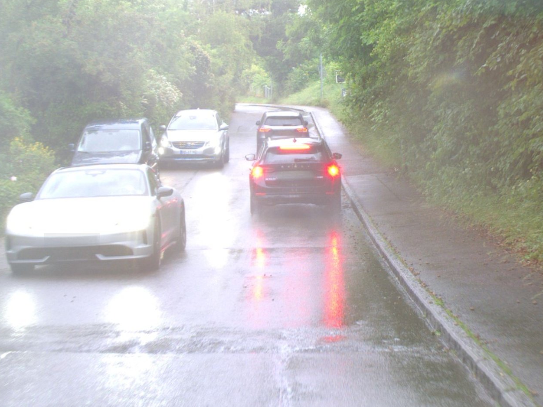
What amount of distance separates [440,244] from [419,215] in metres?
5.52

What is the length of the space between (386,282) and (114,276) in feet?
12.0

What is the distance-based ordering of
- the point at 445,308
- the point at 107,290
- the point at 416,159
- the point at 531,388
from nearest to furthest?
the point at 531,388 < the point at 445,308 < the point at 107,290 < the point at 416,159

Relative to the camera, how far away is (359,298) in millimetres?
15995

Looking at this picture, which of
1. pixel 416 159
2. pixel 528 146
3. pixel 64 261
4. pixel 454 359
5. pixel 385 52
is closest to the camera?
pixel 454 359

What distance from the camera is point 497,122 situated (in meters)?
23.8

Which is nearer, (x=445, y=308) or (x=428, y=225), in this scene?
(x=445, y=308)

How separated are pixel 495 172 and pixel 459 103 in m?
2.12

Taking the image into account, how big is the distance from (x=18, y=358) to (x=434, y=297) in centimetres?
494

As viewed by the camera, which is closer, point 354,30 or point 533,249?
point 533,249

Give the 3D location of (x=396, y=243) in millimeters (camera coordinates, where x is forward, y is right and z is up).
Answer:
(21634, 1818, -581)

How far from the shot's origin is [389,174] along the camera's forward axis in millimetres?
38133

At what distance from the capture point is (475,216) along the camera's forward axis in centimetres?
2503

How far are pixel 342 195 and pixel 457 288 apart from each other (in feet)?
38.8

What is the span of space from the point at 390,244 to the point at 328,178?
5442 millimetres

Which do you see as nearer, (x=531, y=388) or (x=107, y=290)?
(x=531, y=388)

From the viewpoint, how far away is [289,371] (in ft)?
36.6

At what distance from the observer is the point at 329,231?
25.2 m

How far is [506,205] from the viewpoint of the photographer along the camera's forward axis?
22.3 m

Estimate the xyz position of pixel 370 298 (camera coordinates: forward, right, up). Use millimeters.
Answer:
(15792, 1050, -1001)

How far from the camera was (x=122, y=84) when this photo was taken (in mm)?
36738

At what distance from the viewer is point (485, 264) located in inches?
708

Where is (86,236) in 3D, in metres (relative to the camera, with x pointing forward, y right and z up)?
(18.79, -2.33, -0.42)
